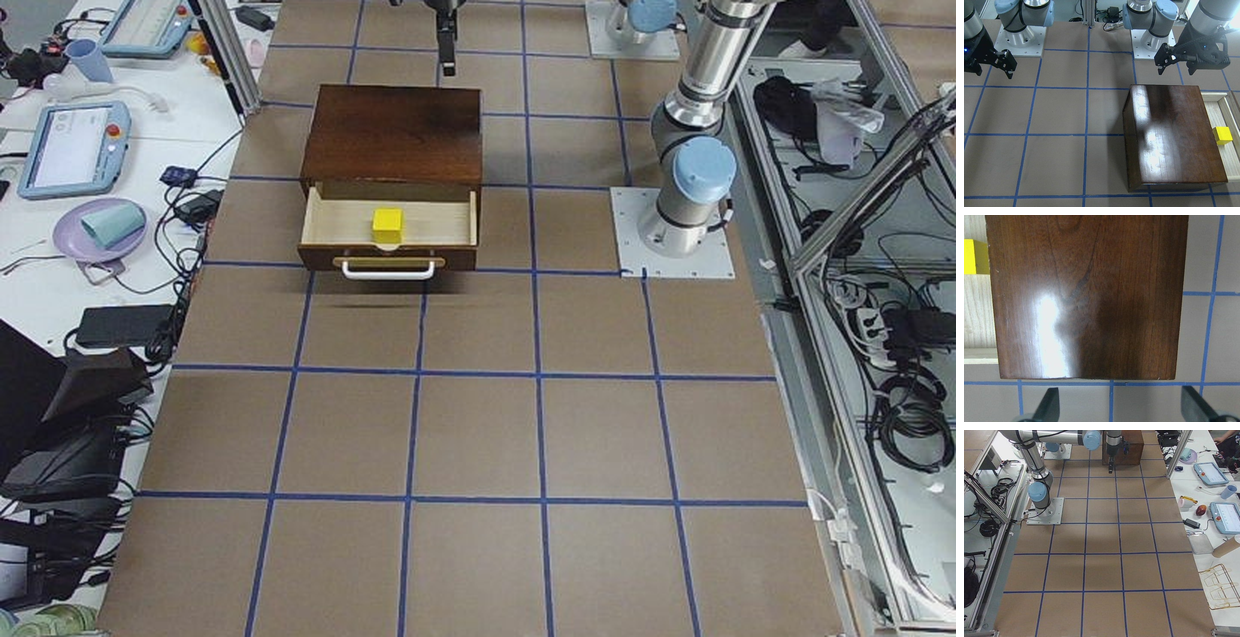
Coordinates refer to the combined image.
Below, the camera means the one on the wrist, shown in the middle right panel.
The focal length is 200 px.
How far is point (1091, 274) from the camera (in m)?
0.265
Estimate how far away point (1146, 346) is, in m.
0.286
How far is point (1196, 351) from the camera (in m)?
0.517
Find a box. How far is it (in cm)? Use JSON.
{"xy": [1088, 296], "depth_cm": 27.1}
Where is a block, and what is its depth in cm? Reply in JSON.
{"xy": [974, 256], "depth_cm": 29.5}
